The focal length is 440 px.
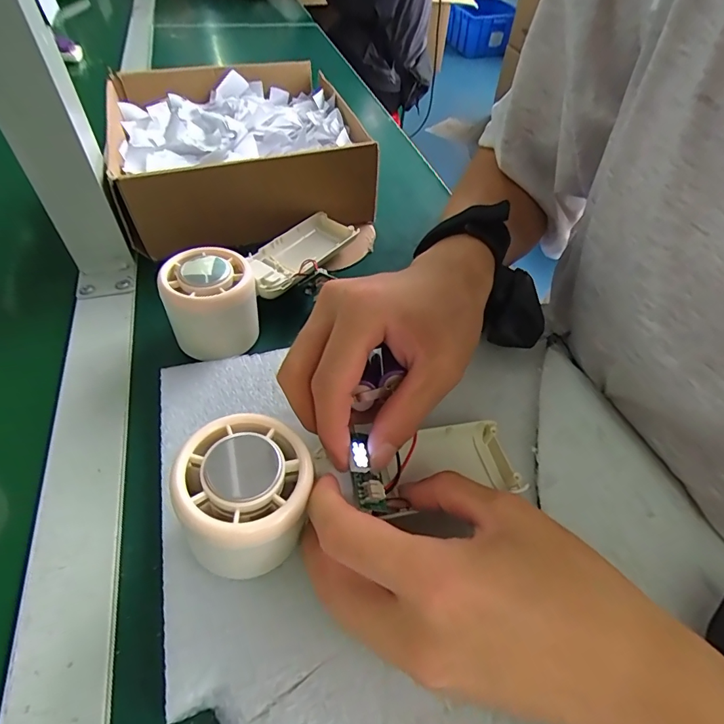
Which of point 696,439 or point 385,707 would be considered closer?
point 385,707

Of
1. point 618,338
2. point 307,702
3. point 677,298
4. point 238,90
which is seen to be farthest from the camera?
point 238,90

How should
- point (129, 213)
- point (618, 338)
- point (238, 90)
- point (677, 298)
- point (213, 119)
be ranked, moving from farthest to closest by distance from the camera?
point (238, 90)
point (213, 119)
point (129, 213)
point (618, 338)
point (677, 298)

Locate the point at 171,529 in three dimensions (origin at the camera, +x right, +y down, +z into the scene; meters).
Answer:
(-0.092, 0.081, 0.212)

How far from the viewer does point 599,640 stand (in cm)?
14.1

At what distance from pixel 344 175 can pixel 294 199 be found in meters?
0.045

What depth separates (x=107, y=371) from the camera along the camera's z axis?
27.9 centimetres

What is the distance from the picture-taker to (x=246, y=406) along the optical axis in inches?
10.20

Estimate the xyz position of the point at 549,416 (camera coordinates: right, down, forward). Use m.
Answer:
(0.108, 0.032, 0.253)

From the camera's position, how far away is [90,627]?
195mm

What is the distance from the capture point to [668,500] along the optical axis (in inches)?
8.85

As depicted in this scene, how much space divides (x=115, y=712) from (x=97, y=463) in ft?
0.384

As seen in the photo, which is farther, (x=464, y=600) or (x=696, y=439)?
(x=696, y=439)

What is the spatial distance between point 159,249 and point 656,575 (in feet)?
1.257

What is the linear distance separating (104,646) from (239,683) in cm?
6.6

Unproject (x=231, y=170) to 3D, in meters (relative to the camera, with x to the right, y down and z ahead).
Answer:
(-0.095, -0.140, 0.319)

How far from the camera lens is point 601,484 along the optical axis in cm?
22.9

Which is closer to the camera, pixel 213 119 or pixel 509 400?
pixel 509 400

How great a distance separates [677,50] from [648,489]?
0.677ft

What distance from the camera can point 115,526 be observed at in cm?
22.3

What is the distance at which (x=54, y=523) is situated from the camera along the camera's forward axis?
0.220 m

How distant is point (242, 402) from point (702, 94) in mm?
261

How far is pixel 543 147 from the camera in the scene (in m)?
0.318
